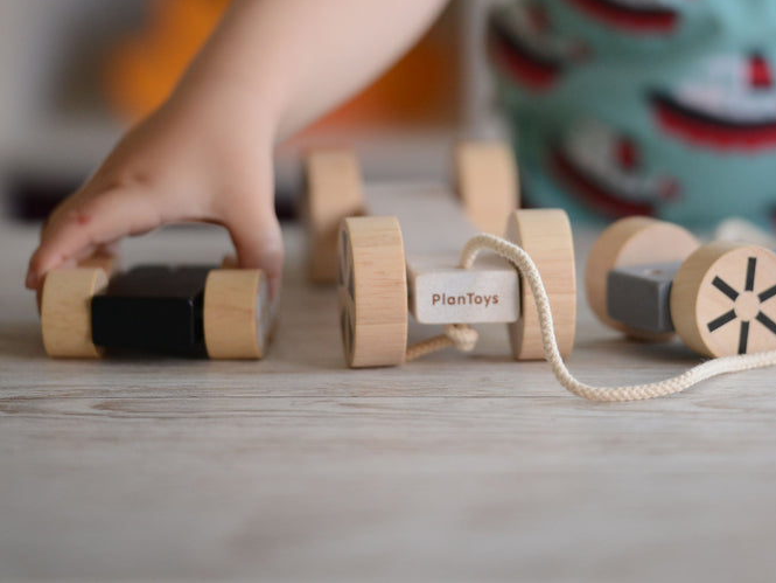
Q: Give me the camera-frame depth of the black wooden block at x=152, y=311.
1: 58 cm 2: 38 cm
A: 1
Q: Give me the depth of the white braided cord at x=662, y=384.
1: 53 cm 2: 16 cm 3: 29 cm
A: 1
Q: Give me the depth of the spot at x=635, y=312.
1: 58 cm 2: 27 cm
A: 1
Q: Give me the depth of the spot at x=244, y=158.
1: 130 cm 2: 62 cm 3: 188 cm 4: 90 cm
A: 2
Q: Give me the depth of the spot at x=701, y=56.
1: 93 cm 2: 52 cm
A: 1
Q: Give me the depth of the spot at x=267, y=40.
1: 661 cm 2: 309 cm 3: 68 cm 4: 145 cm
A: 3
